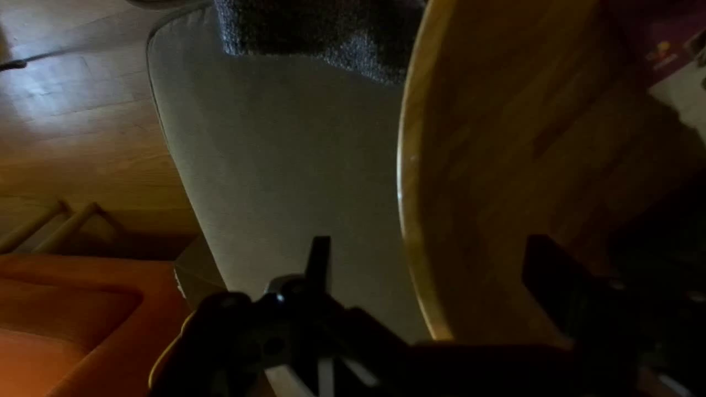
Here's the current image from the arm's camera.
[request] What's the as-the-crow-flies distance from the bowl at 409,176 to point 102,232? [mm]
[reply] My estimate is 1332 millimetres.
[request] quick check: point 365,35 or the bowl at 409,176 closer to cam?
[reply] That would be the bowl at 409,176.
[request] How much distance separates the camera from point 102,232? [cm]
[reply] 121.2 centimetres.
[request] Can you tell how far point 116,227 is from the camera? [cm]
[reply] Maybe 117.3 centimetres.
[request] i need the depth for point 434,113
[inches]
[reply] Looks like 5.4 inches.
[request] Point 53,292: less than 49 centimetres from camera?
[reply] no
